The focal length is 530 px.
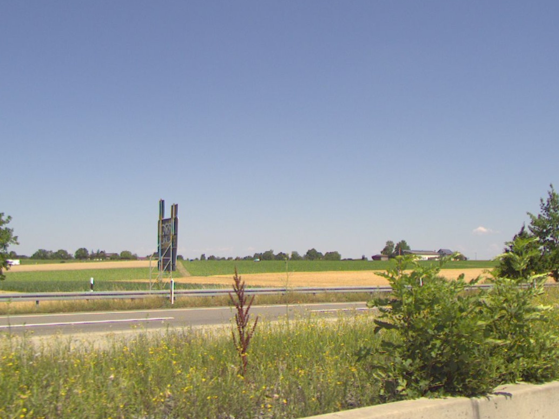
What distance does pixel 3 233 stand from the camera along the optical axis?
73.4ft

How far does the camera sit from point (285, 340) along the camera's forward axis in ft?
15.3

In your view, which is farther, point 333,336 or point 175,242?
point 175,242

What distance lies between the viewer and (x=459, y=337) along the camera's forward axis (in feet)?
10.4

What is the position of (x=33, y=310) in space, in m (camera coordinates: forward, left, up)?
(18.07, 8.81, -3.46)

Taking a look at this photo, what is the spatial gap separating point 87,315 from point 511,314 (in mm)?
15059

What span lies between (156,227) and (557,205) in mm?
33989

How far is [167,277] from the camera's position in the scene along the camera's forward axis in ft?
82.9

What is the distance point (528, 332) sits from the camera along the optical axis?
10.8 feet

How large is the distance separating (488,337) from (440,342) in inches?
9.1

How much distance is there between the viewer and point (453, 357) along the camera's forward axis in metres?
2.76

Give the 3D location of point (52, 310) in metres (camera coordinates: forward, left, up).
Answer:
(18.17, 8.16, -3.47)

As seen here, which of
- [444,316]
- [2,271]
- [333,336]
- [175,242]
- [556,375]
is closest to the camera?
[444,316]

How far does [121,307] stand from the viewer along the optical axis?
63.6ft

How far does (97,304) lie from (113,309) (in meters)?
3.15

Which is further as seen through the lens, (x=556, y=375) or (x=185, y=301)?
(x=185, y=301)

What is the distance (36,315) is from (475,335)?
641 inches

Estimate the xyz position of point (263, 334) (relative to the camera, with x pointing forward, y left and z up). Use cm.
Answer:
(415, 13, -95)

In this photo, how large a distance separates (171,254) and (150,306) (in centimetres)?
540

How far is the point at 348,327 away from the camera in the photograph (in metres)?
4.31

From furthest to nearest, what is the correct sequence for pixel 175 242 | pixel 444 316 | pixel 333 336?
pixel 175 242 > pixel 333 336 > pixel 444 316

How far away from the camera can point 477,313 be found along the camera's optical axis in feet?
9.05

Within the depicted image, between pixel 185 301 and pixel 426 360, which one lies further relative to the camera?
pixel 185 301
